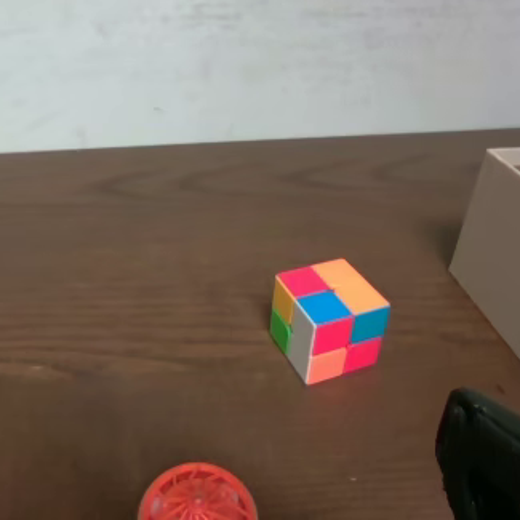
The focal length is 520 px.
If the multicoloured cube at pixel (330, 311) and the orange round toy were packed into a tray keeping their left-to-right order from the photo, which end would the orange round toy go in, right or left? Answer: left
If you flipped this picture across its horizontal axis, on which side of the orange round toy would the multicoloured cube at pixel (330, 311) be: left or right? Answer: right
